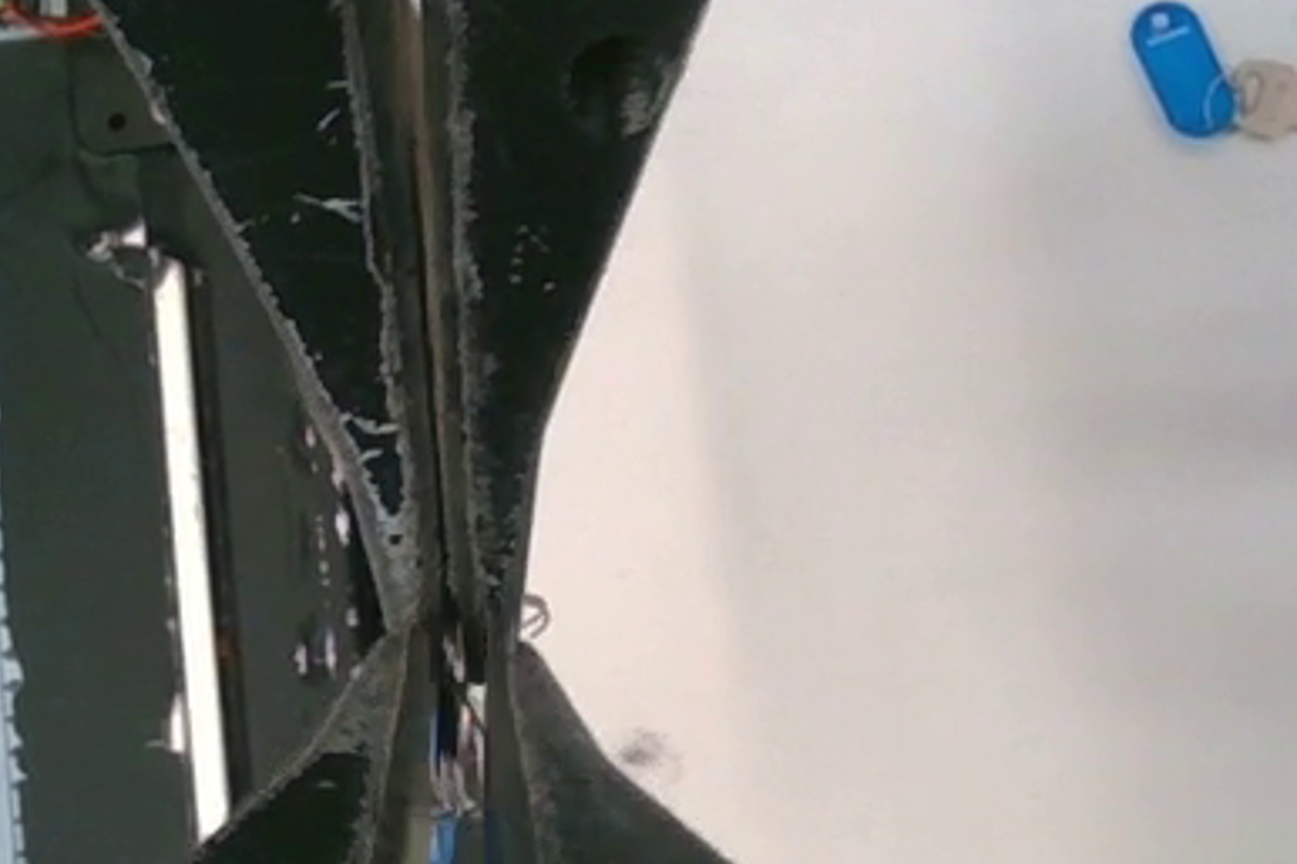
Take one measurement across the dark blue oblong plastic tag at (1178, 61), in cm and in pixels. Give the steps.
True size ≈ 4.8 cm
Opposite edges: (1150, 5), (1215, 134)
Size in the image = √((1215 − 1150)² + (134 − 5)²) = 144 px
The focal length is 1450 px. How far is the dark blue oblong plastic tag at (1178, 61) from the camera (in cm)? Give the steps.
Depth = focal length × true size / size in the image = 1450 × 4.8 / 144 = 48.3 cm
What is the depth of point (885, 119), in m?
0.480
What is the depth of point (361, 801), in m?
0.097
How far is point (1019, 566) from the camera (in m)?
0.465
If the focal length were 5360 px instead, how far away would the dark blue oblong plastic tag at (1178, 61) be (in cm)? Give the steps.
Depth = focal length × true size / size in the image = 5360 × 4.8 / 144 = 178.7 cm
